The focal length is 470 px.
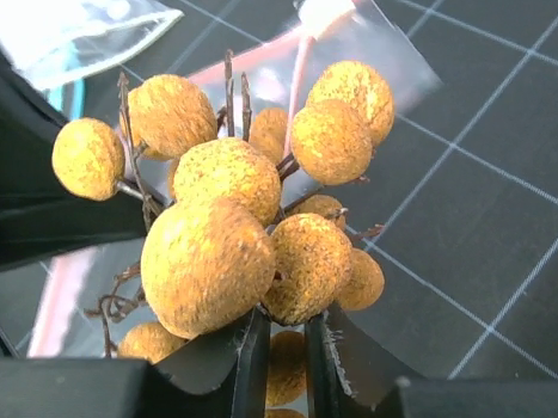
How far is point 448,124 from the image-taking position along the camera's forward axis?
15.55 inches

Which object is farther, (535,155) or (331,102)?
(535,155)

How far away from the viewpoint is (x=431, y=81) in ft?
1.368

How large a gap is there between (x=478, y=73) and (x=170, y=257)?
39.0 centimetres

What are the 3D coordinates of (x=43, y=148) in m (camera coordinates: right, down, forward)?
(-0.081, -0.021, 0.165)

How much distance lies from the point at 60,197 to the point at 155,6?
470 mm

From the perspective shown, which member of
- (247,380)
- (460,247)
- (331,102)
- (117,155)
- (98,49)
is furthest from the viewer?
(98,49)

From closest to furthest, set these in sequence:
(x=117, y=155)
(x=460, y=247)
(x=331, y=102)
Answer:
1. (x=331, y=102)
2. (x=117, y=155)
3. (x=460, y=247)

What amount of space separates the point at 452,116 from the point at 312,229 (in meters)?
0.329

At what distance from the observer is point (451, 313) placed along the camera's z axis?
333mm

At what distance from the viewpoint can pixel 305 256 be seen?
108 mm

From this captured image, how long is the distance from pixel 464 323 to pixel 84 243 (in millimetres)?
260

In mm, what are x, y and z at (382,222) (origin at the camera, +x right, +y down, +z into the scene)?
(85, 12, 380)

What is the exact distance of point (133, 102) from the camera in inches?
5.26

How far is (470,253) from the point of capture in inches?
13.63

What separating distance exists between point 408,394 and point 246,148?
92 millimetres

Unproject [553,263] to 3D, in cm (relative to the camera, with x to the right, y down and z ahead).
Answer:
(19.6, 3.9, 32.4)

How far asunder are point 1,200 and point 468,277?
0.299 metres

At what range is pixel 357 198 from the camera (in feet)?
1.298

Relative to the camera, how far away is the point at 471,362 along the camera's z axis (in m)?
0.316

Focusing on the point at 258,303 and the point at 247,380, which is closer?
the point at 247,380

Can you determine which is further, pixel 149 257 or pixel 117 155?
pixel 117 155

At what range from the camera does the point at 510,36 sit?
0.409 metres
